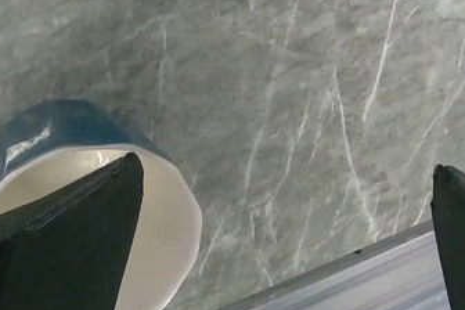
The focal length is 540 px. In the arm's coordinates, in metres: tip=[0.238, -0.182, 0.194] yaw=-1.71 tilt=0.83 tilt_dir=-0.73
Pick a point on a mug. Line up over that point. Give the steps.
Mug: at (50, 146)
Where the gripper would land: (130, 77)
Error right in the picture: about -0.053 m
Error up in the picture: about -0.004 m
Picture right, in the arm's axes = (cos(yaw), sin(yaw)) = (cos(-1.71), sin(-1.71)) = (-0.139, -0.990)
Picture up, in the arm's axes = (-sin(yaw), cos(yaw)) = (0.990, -0.139)
Move = error right * picture right + error up * picture up = -0.053 * (-0.139, -0.990) + (-0.004) * (0.990, -0.139) = (0.003, 0.053) m
Target = tip + move = (0.238, -0.182) + (0.003, 0.053) = (0.241, -0.129) m
Distance to move = sqrt(0.003^2 + 0.053^2) = 0.053 m
Lined up already (within 0.02 m)? 0.053 >= 0.02, so no
